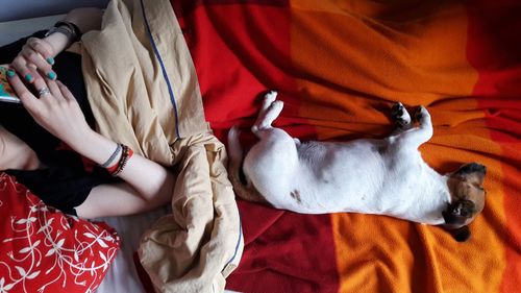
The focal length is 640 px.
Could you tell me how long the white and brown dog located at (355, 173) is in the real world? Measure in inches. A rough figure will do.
That's around 21 inches.

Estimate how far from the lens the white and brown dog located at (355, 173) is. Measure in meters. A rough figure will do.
About 1.34 meters.

